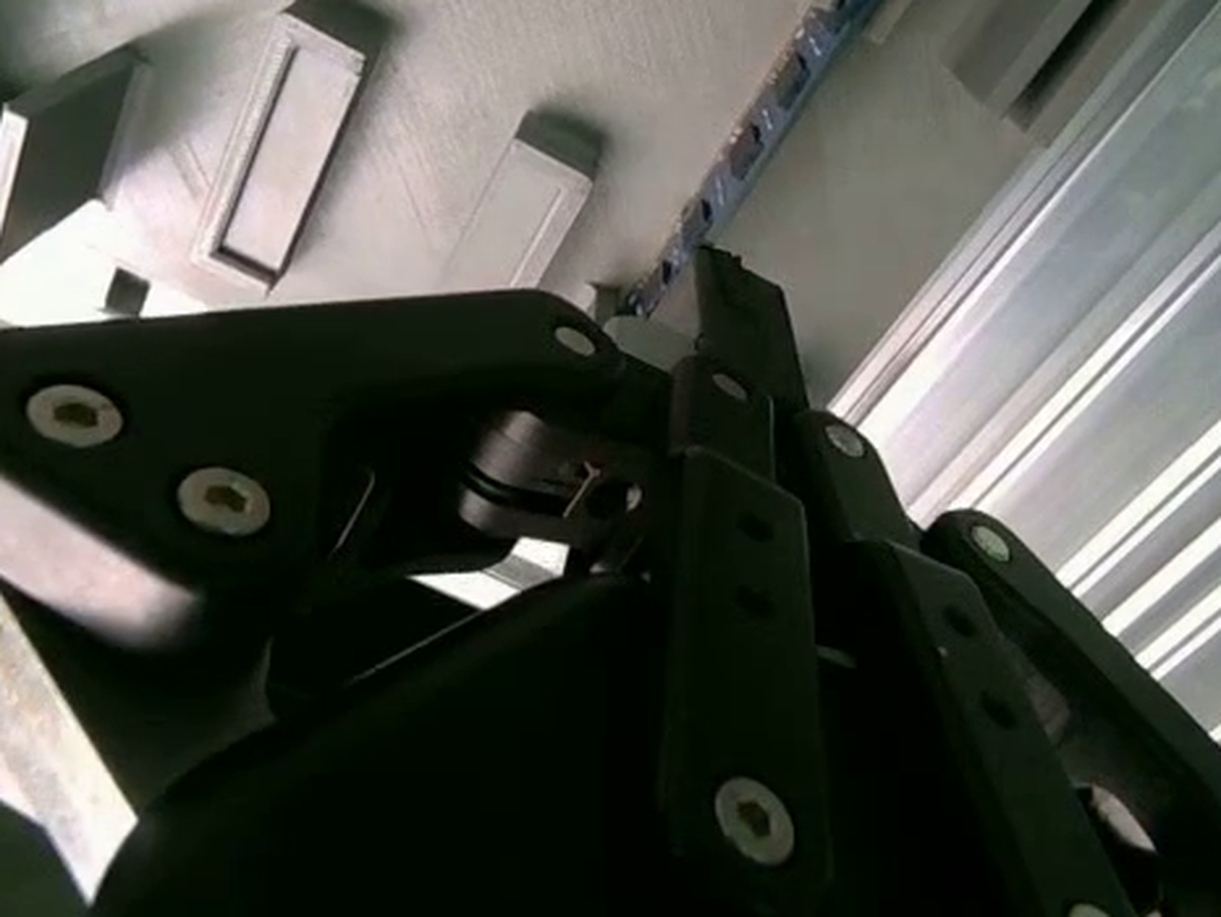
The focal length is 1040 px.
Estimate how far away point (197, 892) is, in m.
0.054
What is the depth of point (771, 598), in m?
0.089
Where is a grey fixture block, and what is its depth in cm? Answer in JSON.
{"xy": [323, 43], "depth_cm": 18.7}
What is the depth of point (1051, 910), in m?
0.068
